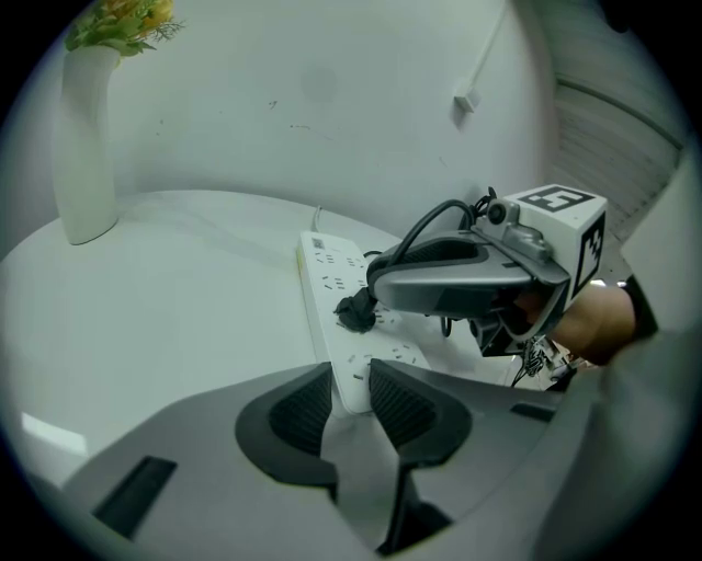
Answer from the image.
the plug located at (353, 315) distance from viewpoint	13.9 centimeters
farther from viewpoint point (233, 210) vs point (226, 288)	point (233, 210)
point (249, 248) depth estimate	19.6 centimeters
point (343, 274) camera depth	18.5 centimeters
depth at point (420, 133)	38.7 centimeters
